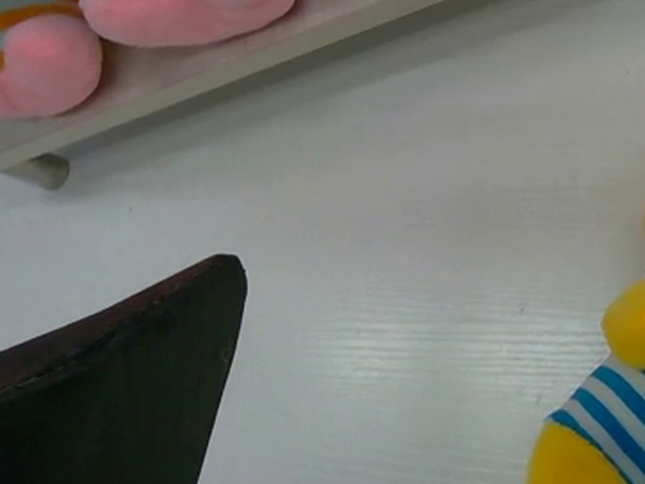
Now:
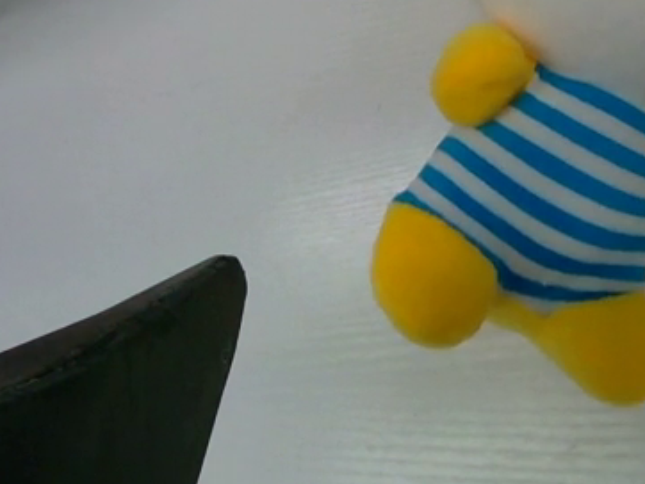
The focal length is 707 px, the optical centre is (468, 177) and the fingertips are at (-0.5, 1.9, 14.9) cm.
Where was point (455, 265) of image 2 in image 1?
out of view
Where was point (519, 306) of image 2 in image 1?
out of view
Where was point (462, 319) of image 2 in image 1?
out of view
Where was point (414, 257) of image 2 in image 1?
[567, 480]
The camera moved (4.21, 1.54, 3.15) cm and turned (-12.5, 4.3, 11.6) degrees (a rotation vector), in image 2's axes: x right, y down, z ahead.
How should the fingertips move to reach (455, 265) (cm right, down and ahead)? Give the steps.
In image 1: out of view, so can't triangulate
Depth by eye ≈ 19.6 cm
Right of the camera = (x - centre x) * depth / focal length = (455 - 468) * 19.6 / 707 = -0.4 cm
Down from the camera = (y - centre y) * depth / focal length = (265 - 177) * 19.6 / 707 = 2.4 cm
From the fingertips = (right, down, depth) - fingertips = (-0.4, 2.4, 19.6) - (-0.5, 1.9, 14.9) = (0.1, 0.5, 4.7) cm
Would the fingertips close on that exact spot? no
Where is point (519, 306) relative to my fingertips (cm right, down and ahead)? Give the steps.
In image 1: out of view, so can't triangulate
Depth by eye ≈ 21.3 cm
Right of the camera = (x - centre x) * depth / focal length = (519 - 468) * 21.3 / 707 = 1.5 cm
Down from the camera = (y - centre y) * depth / focal length = (306 - 177) * 21.3 / 707 = 3.9 cm
From the fingertips = (right, down, depth) - fingertips = (1.5, 3.9, 21.3) - (-0.5, 1.9, 14.9) = (2.0, 2.0, 6.4) cm
Would the fingertips close on that exact spot? no
